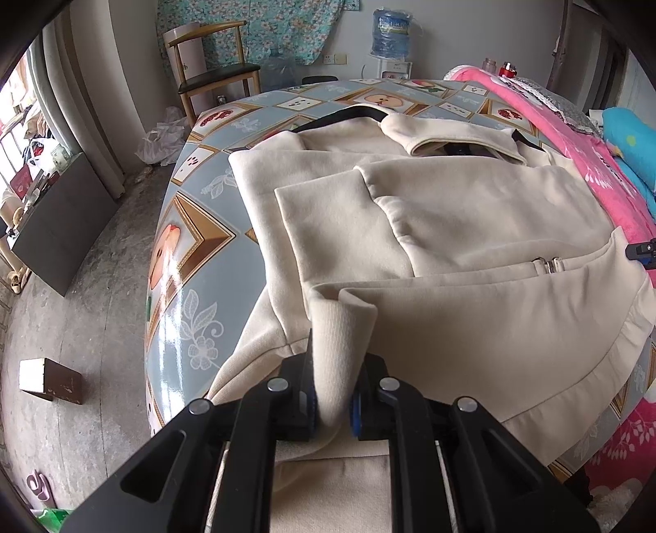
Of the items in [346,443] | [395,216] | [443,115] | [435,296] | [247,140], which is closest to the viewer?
[346,443]

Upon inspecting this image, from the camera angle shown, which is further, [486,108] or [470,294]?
[486,108]

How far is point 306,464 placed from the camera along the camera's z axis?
95mm

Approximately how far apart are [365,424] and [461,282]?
98 millimetres

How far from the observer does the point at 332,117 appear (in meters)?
0.244

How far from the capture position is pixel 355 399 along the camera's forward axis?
7.7 centimetres

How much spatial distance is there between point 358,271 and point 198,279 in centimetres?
11.5

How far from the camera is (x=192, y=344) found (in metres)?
0.142

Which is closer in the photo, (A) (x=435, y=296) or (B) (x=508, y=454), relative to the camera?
(B) (x=508, y=454)

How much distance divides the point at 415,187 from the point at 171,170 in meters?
1.347

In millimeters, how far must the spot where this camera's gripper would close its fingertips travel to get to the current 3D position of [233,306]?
67

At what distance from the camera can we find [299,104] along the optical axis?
1.126 ft

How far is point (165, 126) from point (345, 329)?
156.4cm

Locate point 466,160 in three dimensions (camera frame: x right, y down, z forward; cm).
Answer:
(14.2, -11.8, 21.1)

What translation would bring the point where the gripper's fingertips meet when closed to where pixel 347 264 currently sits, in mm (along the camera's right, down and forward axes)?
(12, -42, 20)

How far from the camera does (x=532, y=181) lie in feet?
0.701

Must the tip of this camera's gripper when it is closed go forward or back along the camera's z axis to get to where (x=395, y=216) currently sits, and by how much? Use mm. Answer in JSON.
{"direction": "forward", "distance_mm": 28}

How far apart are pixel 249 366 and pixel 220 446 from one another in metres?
0.052

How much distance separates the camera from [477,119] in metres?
0.338

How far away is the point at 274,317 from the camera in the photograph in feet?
0.438

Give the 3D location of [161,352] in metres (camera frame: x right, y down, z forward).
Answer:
(-0.120, 0.055, 0.147)

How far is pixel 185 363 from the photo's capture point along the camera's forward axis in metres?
0.136

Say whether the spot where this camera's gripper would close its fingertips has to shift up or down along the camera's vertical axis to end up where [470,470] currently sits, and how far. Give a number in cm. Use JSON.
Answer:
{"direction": "down", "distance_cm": 1.7}

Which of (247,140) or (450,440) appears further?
(247,140)

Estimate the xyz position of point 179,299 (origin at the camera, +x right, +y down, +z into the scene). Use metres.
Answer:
(-0.109, 0.018, 0.162)

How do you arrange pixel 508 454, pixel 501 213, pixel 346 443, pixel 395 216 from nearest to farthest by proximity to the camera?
1. pixel 508 454
2. pixel 346 443
3. pixel 395 216
4. pixel 501 213

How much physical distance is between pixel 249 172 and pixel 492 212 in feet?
0.721
